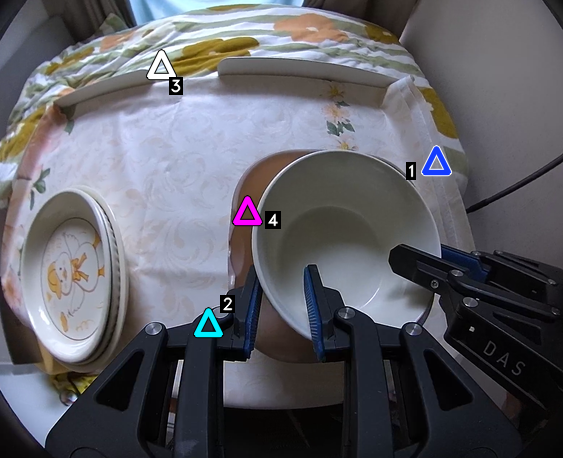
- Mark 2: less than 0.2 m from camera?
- yes
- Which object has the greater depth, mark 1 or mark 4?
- mark 1
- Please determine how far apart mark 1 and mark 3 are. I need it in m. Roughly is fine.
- 0.88 m
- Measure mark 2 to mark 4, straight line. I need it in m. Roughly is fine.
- 0.10 m
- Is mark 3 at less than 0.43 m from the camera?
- no
